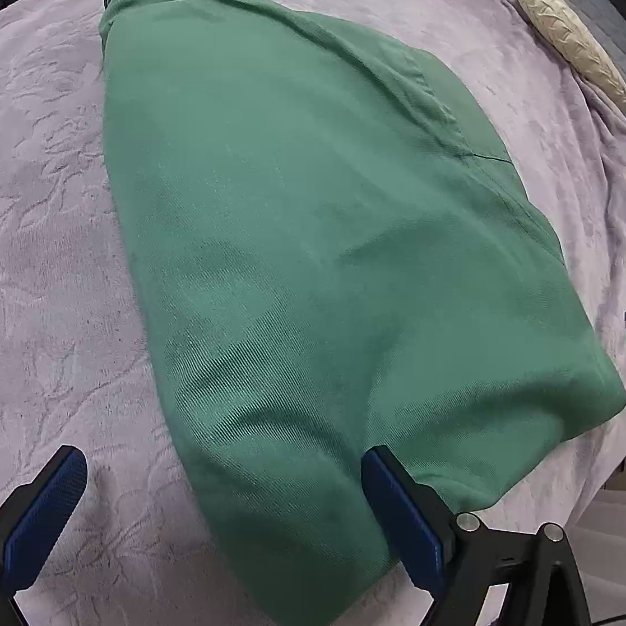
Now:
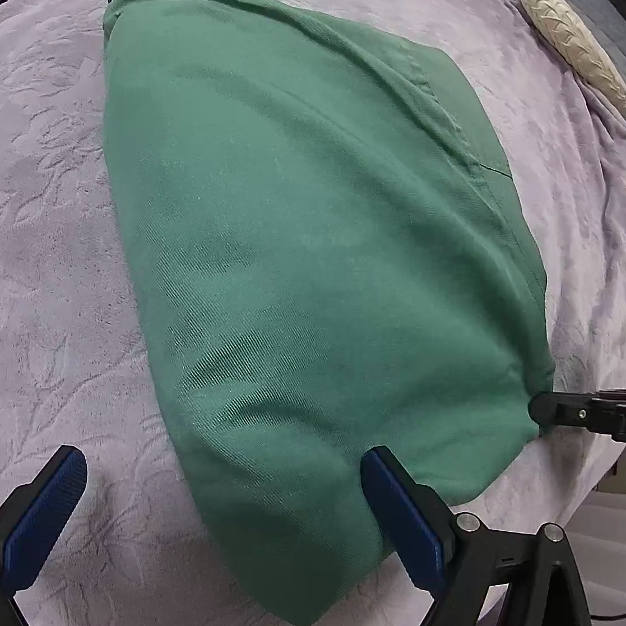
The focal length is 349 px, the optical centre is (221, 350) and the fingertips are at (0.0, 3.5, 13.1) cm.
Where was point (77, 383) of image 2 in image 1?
[85, 391]
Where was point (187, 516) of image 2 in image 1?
[198, 526]
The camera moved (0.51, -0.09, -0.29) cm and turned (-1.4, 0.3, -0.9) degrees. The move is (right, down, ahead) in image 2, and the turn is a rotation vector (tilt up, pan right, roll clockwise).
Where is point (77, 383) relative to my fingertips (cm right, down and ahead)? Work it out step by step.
In image 1: (85, 391)
Lens distortion: small
With the camera's turn undone = (85, 391) rotated by (1.4, -0.3, 0.9) degrees = (83, 380)
Parallax in x = 83 - 77 = 6 px, too small to triangulate
Depth ≈ 15.9 cm
Right of the camera ≈ -7.0 cm
Down from the camera ≈ 1.6 cm
From the fingertips = (right, down, depth) - fingertips = (-7.0, 1.6, 15.9) - (0.0, 3.5, 13.1) = (-7.0, -1.9, 2.8) cm
Would closing now pinch that exact spot? no
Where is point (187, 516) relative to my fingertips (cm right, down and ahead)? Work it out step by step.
In image 1: (198, 526)
Lens distortion: too large to triangulate
Depth ≈ 15.4 cm
Right of the camera ≈ -1.6 cm
Down from the camera ≈ 8.0 cm
From the fingertips = (right, down, depth) - fingertips = (-1.6, 8.0, 15.4) - (0.0, 3.5, 13.1) = (-1.6, 4.5, 2.3) cm
Would closing now pinch that exact spot? no
